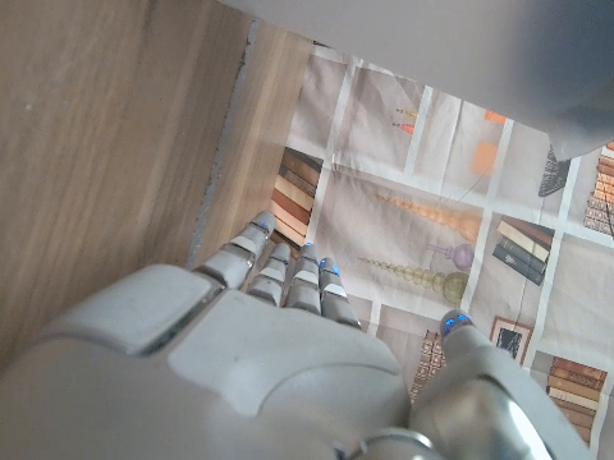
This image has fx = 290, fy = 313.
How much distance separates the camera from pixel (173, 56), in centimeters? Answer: 17.7 cm
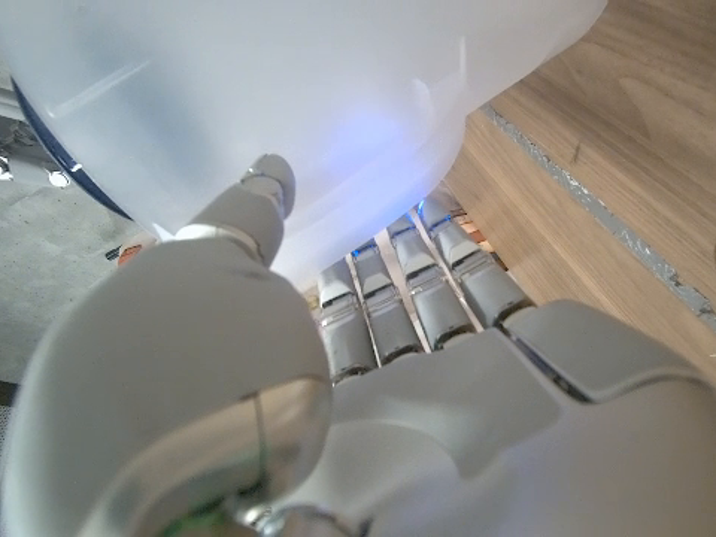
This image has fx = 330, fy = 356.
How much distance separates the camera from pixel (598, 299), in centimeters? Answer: 31.4 cm
